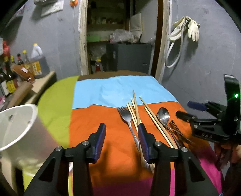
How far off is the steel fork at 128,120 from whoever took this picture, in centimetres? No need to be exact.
approx. 21 centimetres
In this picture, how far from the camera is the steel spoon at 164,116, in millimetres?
approx. 220 millimetres
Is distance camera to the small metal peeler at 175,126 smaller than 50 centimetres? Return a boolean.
true
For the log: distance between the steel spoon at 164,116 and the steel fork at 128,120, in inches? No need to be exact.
approx. 4 inches
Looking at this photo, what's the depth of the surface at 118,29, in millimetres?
approx. 959 millimetres
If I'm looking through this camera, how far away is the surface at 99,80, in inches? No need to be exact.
approx. 14 inches
